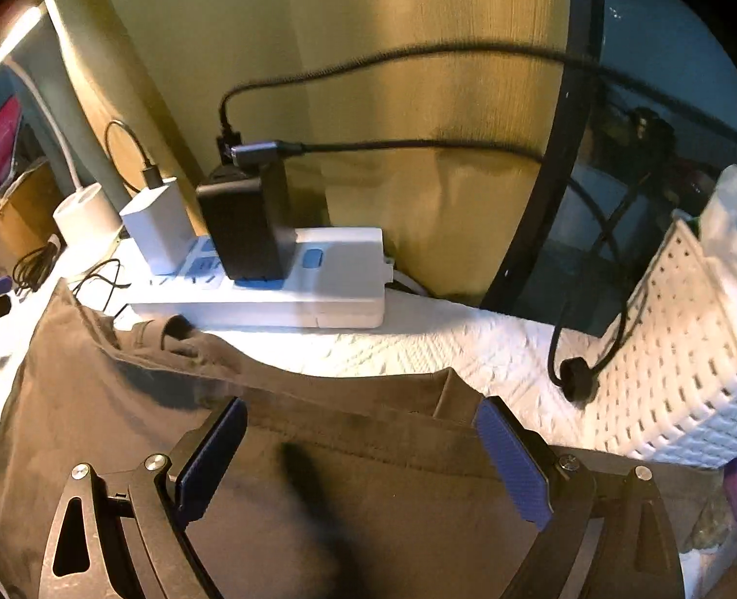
farther one between the surface at 146,416 and the surface at 530,99	surface at 146,416
spatial distance the surface at 292,284 to the surface at 551,199 (cm)	14
measured depth of the surface at 292,284 (cm)	17
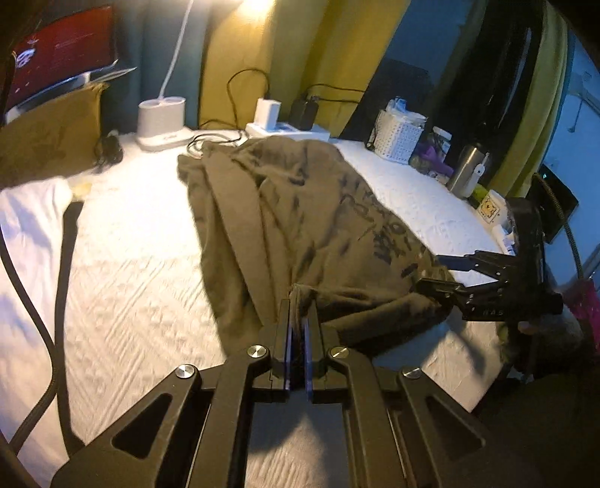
farther one between the surface at 242,283 and the surface at 262,158	surface at 262,158
spatial distance the surface at 242,283 to the surface at 262,158 (cm)	20
measured depth of the surface at 229,202 (cm)	22
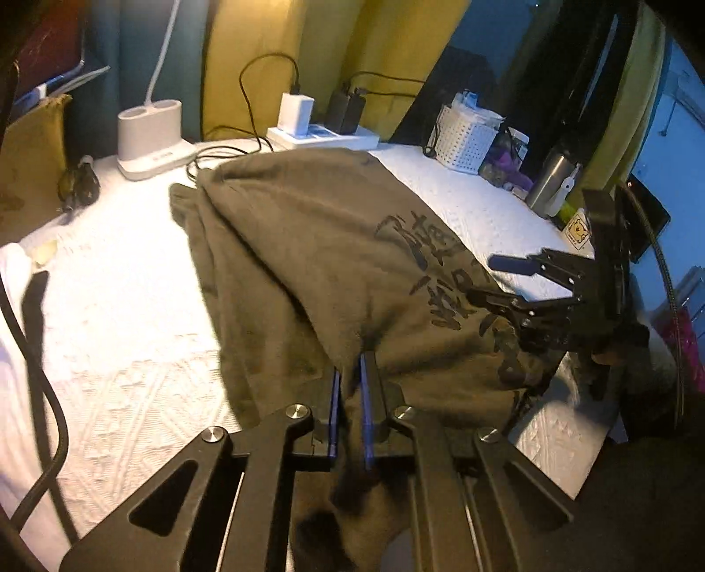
farther one between the surface at 422,78 and the surface at 157,236	surface at 422,78
spatial distance the surface at 310,469 to the surface at 157,241 (cm)	21
measured depth of the surface at 257,285 (cm)	17
